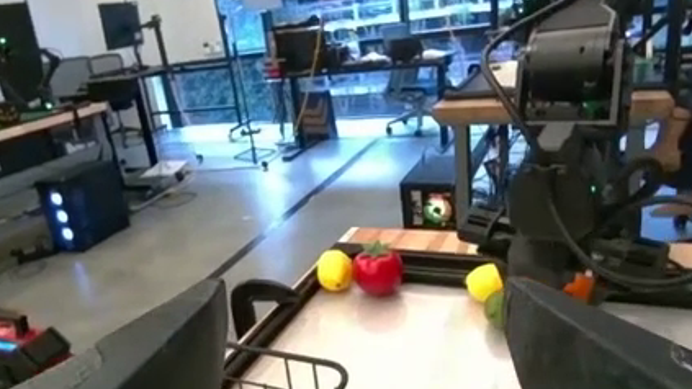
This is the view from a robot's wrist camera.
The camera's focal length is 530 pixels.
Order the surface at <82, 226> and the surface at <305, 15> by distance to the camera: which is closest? surface at <82, 226>
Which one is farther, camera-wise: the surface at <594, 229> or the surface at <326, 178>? surface at <326, 178>
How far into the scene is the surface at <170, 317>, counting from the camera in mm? 82
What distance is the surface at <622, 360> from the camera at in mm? 71
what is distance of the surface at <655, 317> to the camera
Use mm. 635
